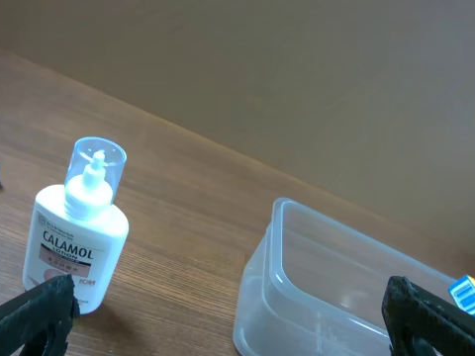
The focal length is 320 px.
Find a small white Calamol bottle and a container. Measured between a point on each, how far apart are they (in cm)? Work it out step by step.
Small white Calamol bottle: pixel (79, 225), depth: about 19.3 cm
Container: pixel (320, 270), depth: about 36.7 cm
Gap across the image: about 20.7 cm
Depth gap = 36.7 - 19.3 = 17.4 cm
Distance = sqrt(gap across the image^2 + depth gap^2) = sqrt(20.7^2 + 17.4^2) = 27.0 cm
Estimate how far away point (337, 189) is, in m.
0.669
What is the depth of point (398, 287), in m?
0.087
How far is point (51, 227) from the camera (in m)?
0.196
